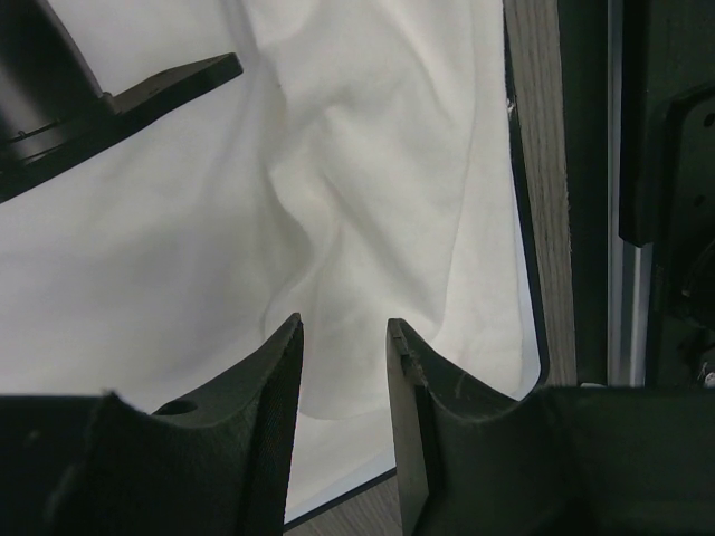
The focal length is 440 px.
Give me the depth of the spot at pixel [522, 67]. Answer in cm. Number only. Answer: 16.2
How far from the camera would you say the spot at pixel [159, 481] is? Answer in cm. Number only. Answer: 4.3
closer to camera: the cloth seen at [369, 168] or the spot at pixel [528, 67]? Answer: cloth seen at [369, 168]
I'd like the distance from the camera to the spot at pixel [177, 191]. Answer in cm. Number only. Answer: 14.2
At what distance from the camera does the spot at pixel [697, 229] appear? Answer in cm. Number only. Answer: 22.3
